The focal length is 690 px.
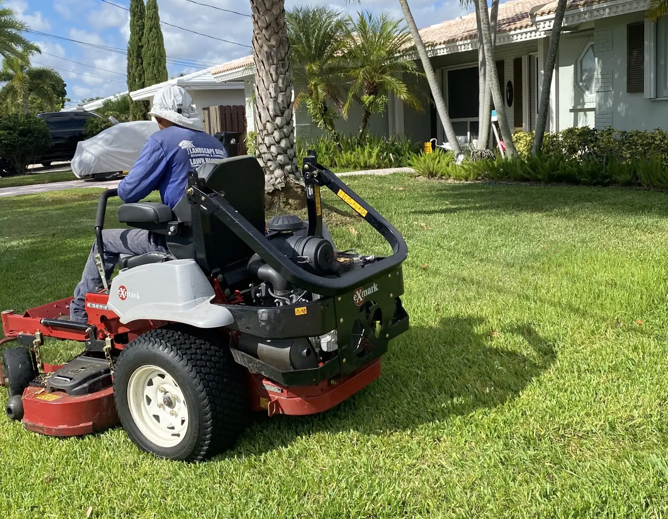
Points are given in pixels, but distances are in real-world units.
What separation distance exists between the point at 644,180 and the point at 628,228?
3434 mm

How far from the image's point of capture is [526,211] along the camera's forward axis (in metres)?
9.40

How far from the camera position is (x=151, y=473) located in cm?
323

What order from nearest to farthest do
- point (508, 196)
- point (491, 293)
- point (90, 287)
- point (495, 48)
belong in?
point (90, 287)
point (491, 293)
point (508, 196)
point (495, 48)

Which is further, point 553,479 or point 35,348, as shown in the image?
point 35,348

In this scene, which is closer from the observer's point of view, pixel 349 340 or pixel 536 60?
pixel 349 340

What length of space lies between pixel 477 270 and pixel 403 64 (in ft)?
40.3

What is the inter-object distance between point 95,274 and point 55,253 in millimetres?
4718

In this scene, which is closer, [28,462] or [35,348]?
[28,462]

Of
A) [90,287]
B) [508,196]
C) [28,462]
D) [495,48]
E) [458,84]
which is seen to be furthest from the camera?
[458,84]

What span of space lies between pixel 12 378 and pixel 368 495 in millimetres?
2279

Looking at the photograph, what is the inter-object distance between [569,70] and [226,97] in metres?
16.1

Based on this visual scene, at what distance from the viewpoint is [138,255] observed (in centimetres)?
385

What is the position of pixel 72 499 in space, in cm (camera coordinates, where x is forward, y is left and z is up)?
(307, 116, -106)

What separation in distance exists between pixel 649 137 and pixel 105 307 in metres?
11.0

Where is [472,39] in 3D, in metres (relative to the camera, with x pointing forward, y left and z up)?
(15.84, -3.20, 5.08)

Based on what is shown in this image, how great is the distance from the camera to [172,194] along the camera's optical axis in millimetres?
3755

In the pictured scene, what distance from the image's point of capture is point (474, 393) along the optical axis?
3.84 m

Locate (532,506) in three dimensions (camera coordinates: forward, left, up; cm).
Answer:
(272, -79, -98)

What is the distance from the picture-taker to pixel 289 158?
29.5 ft

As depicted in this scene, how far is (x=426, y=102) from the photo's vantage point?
20.5 meters

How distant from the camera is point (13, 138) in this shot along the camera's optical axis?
70.1 ft

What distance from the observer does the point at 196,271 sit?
3.25 metres
